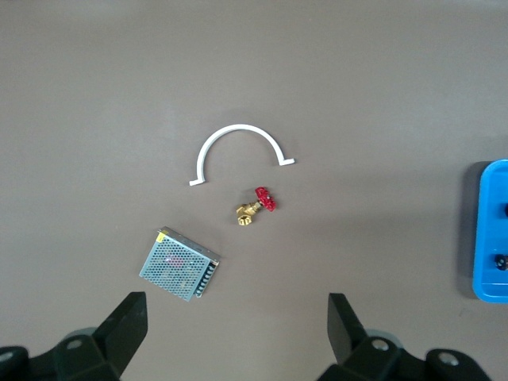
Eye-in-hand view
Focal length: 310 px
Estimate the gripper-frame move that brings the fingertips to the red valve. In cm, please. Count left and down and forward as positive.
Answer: [-2.6, -1.9, 39.1]
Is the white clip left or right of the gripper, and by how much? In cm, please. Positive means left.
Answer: 2.9
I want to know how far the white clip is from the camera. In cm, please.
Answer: 56.7
